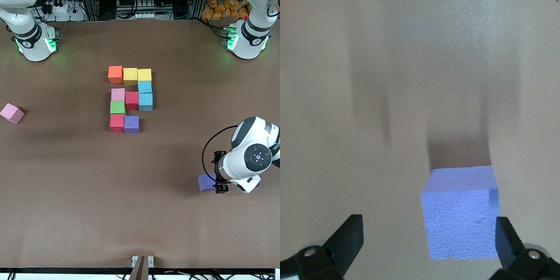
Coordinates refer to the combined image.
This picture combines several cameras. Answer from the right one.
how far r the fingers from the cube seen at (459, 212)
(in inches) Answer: 1.0 in
